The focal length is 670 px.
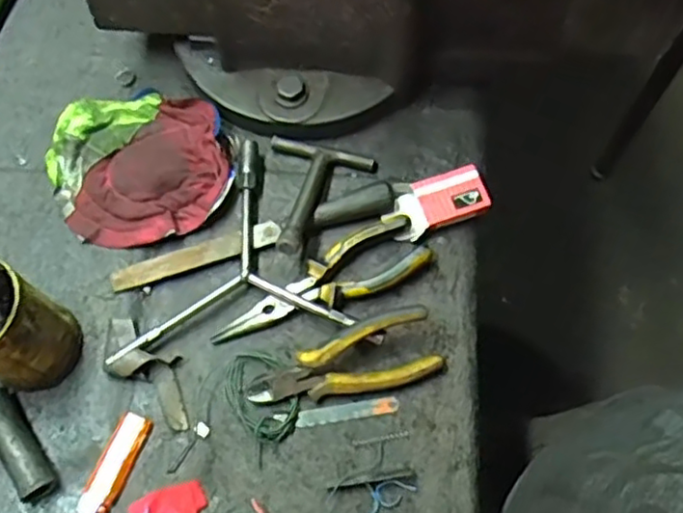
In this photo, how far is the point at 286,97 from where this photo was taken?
617 millimetres

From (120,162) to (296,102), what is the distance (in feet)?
0.559

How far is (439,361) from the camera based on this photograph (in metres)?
0.546

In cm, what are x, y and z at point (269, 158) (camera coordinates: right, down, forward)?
(-6.8, -9.3, 64.0)

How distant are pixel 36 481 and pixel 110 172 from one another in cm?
27.0

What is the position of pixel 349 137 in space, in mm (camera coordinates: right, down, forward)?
(8, -114, 645)

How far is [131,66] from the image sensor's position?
69.1cm

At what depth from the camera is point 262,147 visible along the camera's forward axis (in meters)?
0.646

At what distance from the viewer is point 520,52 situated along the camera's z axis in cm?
61.9

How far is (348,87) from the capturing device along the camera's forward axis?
0.635 metres

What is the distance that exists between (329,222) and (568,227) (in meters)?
0.958

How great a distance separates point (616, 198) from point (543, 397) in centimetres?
45.1

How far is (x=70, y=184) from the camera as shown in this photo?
0.616 m

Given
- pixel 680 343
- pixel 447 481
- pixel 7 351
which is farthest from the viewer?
pixel 680 343

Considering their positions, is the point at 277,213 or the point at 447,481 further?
the point at 277,213

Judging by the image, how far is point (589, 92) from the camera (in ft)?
2.217

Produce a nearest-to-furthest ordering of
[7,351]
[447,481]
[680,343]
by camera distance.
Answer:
[7,351] < [447,481] < [680,343]

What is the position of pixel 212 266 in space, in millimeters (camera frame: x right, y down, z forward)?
(-115, 9, 599)

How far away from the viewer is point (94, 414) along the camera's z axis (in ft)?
1.791

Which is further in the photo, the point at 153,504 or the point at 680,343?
the point at 680,343

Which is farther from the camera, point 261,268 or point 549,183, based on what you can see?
point 549,183

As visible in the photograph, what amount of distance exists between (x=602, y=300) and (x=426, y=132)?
0.932m

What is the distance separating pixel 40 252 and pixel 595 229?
115.6 centimetres
